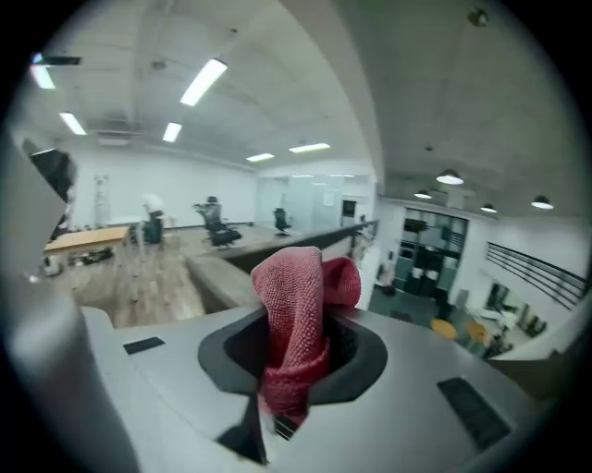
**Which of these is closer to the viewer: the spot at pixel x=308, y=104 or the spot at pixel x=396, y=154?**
The spot at pixel x=308, y=104

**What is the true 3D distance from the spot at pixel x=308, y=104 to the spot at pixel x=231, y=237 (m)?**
Approximately 3.7 metres

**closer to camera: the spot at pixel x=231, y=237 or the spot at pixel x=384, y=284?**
The spot at pixel x=231, y=237

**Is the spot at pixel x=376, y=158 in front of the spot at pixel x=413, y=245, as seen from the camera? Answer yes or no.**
Yes

